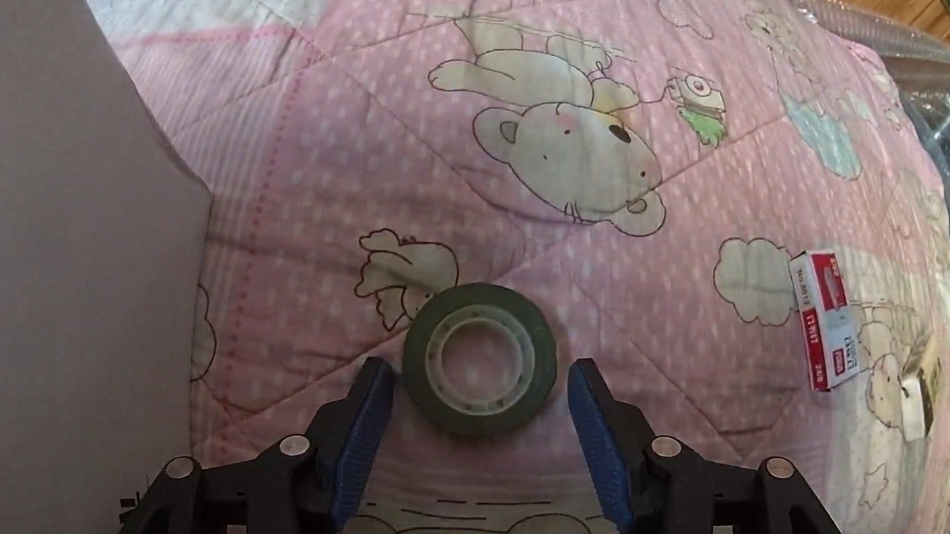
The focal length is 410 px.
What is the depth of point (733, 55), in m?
0.220
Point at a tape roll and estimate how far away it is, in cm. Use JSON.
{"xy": [498, 307], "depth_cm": 12.6}
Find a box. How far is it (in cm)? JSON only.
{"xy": [820, 331], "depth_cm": 14.0}
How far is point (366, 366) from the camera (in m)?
0.111
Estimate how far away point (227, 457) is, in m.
0.103
